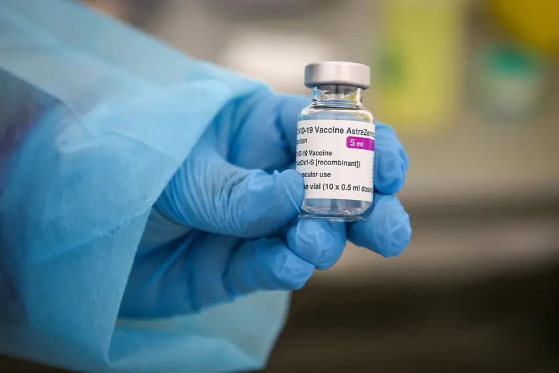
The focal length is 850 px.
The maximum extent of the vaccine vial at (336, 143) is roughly 0.05 meters.
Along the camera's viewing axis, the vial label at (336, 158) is 0.25 meters out.
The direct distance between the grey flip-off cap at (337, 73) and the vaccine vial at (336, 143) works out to 0.02 meters.
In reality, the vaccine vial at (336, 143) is 0.02 meters wide.
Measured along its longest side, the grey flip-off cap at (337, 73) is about 0.02 meters.
